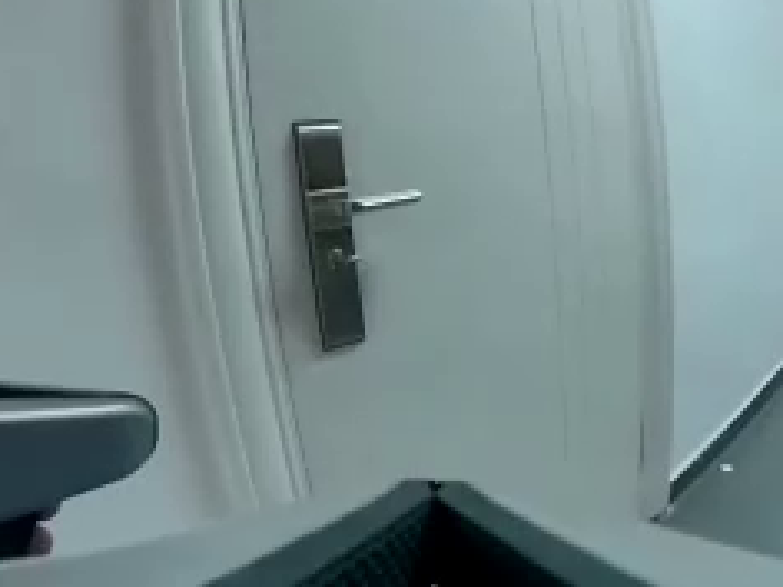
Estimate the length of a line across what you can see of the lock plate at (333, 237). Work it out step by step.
True size ≈ 32.5 cm
Opposite edges: (317, 120), (345, 347)
Apparent size = √((345 − 317)² + (347 − 120)²) = 229 px
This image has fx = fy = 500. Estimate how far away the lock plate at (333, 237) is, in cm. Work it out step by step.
Depth = focal length × true size / apparent size = 500 × 32.5 / 229 = 71.0 cm
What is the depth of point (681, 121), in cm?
124.9
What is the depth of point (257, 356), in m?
0.632
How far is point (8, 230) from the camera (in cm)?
46.0
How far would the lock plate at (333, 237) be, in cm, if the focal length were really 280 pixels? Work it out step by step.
Depth = focal length × true size / apparent size = 280 × 32.5 / 229 = 39.7 cm
